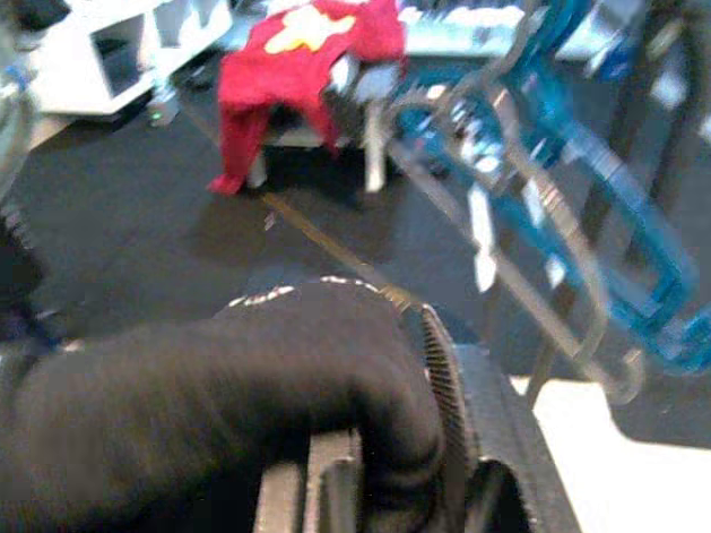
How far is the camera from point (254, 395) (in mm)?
66

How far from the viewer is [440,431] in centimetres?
7.1

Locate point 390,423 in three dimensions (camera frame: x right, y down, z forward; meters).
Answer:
(0.005, 0.023, 0.067)

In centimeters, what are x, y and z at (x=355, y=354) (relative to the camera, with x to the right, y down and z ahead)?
(0.0, 1.3, 6.9)

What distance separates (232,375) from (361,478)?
0.93 inches

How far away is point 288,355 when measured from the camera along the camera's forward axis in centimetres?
6.9

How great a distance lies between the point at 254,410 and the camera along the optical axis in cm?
6.5

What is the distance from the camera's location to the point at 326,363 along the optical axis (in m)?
0.066

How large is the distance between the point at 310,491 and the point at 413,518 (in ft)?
0.074

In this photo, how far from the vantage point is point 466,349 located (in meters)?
0.082

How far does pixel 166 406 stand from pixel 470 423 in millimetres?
44

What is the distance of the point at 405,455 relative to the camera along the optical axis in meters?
0.068

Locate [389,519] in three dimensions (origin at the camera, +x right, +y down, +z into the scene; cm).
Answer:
(0.5, 4.0, 7.3)

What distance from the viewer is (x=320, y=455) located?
0.063 meters

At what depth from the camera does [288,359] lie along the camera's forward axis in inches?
2.71
